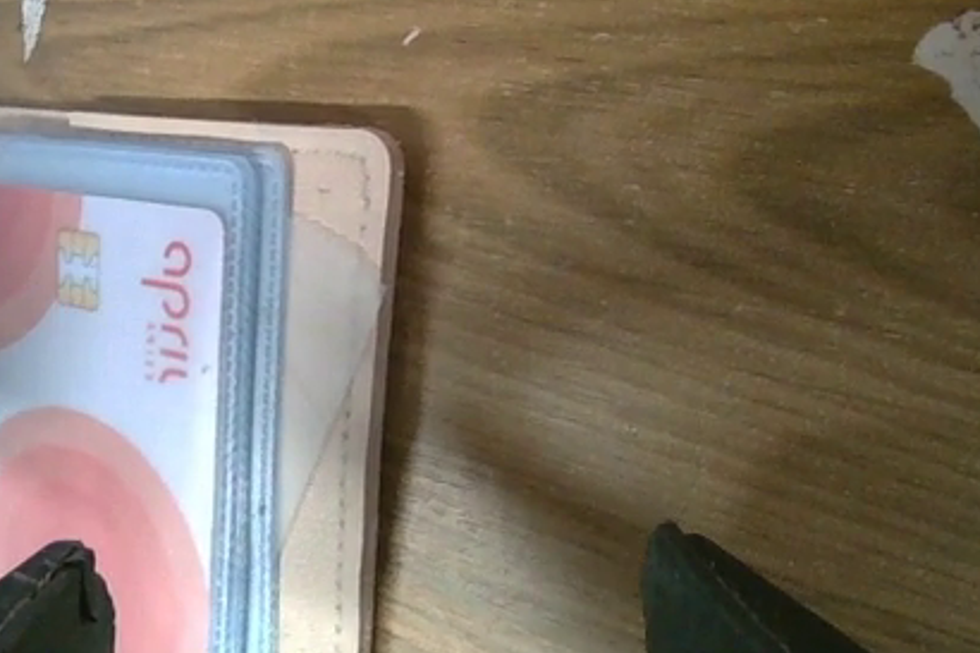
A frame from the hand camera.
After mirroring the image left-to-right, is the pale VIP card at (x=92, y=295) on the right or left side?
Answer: Right.
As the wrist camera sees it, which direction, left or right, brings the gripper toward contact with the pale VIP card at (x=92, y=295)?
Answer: Left.
